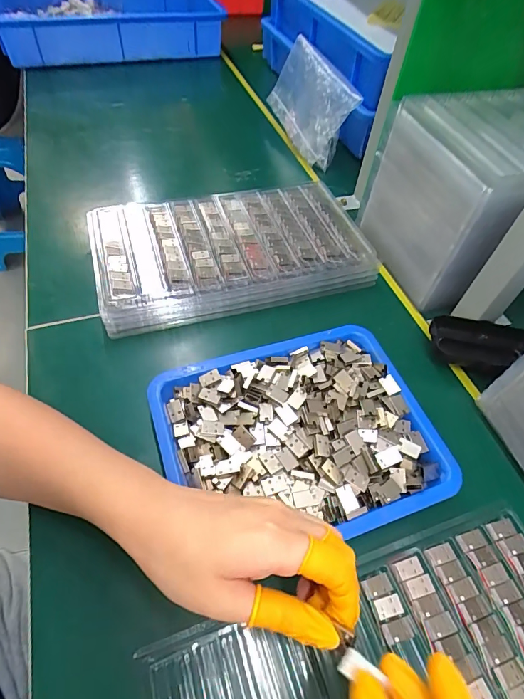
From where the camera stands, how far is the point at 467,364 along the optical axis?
0.39 meters

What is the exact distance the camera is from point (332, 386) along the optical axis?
1.130 feet

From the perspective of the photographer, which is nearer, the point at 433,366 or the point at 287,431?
the point at 287,431

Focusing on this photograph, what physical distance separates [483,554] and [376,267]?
0.944 feet

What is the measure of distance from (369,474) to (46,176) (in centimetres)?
81.8

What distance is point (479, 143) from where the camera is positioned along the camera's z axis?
1.665 feet

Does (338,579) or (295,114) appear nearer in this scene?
(338,579)

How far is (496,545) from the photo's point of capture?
0.984 feet

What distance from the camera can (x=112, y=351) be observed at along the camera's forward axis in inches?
15.58

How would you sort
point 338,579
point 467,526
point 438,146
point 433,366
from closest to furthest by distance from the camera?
point 338,579
point 467,526
point 433,366
point 438,146

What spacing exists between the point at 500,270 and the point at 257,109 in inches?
20.89

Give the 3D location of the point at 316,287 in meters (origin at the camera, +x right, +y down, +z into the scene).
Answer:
(0.060, -0.067, 0.437)

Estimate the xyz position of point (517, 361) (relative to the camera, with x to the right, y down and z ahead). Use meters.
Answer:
(0.206, 0.010, 0.323)

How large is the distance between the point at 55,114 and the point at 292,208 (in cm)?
48.4

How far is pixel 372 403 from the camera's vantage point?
34.5cm

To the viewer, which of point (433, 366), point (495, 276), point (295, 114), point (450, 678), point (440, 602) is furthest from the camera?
point (295, 114)

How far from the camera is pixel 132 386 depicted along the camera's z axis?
1.273ft

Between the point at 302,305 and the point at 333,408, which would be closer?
the point at 333,408

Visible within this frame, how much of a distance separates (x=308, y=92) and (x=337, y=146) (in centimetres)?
9.4

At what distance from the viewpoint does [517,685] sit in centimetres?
25.2

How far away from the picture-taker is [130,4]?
0.68m

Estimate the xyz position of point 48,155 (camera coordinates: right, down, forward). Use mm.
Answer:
(-398, -362, 747)

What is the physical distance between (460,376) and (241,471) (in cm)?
23.7
